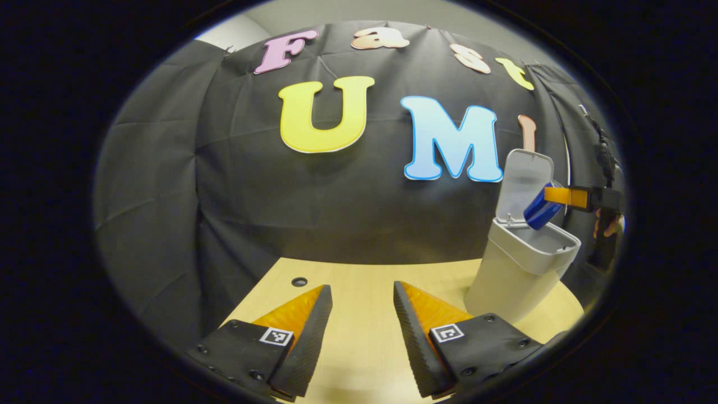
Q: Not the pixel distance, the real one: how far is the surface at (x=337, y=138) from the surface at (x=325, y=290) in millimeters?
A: 464 mm
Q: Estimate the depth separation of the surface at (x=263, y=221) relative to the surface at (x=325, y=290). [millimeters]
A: 470 mm
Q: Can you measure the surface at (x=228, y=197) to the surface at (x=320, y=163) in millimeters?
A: 426 mm
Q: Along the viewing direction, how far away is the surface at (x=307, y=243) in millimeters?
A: 595 mm
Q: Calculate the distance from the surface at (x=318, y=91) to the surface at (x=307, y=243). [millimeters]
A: 580 mm
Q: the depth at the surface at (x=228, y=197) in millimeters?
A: 575 mm
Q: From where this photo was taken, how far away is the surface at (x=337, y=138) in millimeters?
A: 479 mm
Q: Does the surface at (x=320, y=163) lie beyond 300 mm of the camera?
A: yes
